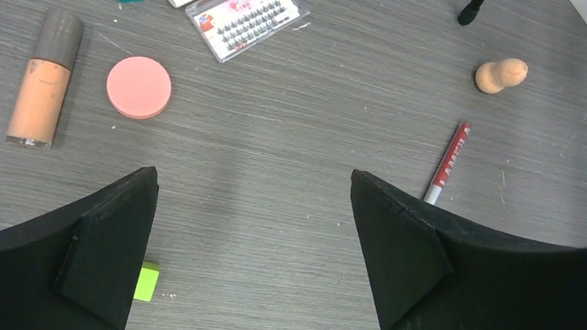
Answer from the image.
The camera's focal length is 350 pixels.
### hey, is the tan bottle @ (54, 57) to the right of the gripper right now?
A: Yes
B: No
B: No

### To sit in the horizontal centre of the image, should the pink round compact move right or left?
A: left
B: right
B: right

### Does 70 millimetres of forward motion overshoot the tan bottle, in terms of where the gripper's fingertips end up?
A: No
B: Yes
A: No

